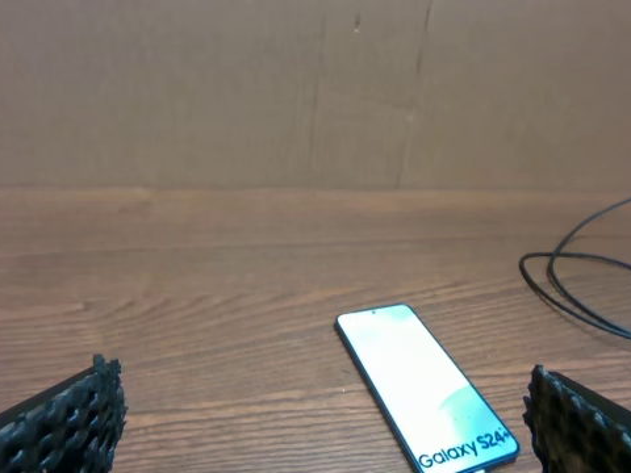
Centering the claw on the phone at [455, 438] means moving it 8.4cm right and 17.0cm down.
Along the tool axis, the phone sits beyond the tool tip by 12.3cm.
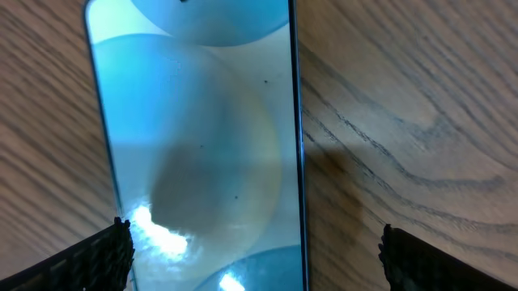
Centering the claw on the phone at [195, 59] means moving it 2.4cm left and 5.8cm up.
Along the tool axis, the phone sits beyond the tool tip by 3.4cm.
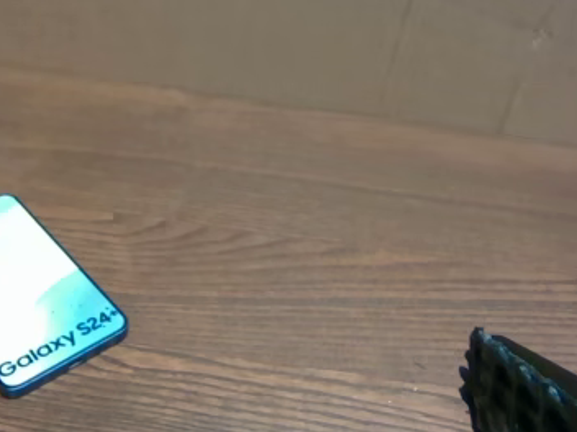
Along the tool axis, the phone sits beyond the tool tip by 15.9cm.
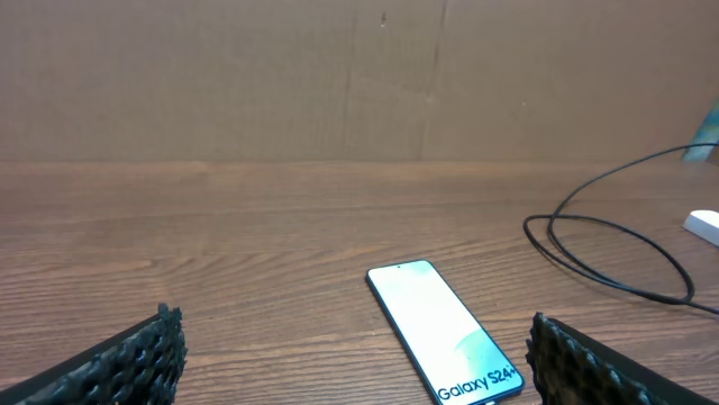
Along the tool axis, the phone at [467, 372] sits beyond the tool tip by 12.4cm.
